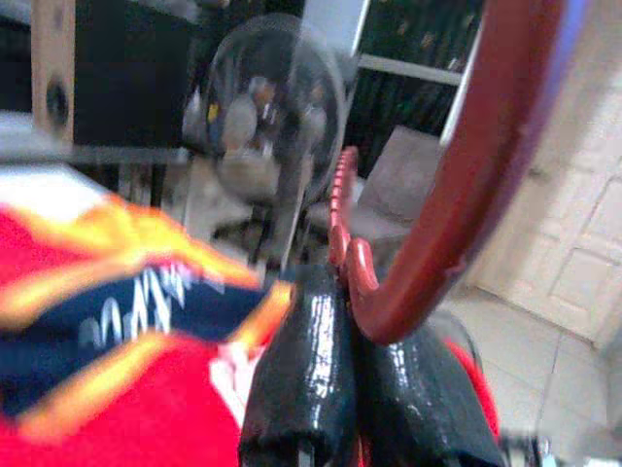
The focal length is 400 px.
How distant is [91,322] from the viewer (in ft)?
0.918

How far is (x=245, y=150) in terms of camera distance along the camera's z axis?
3.042 ft

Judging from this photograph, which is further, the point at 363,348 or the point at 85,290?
the point at 85,290

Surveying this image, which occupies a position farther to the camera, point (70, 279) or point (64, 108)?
point (64, 108)

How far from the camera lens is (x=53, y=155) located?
2.807 feet

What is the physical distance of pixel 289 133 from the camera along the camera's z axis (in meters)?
0.942

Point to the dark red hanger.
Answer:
[457, 195]

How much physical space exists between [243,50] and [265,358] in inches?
36.93

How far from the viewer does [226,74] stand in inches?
35.68

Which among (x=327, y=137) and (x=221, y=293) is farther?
(x=327, y=137)

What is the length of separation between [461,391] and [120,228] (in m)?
0.551

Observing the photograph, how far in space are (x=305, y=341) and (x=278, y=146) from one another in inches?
36.27

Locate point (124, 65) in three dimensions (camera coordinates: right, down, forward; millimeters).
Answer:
(-430, -381, 886)

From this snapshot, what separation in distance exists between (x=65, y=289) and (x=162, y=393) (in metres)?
0.111

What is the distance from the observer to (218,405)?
0.834 ft

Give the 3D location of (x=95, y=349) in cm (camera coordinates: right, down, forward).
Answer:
(-15.0, 8.0, 26.8)

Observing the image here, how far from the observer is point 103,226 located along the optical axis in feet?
1.740

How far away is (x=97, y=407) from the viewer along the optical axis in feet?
0.775
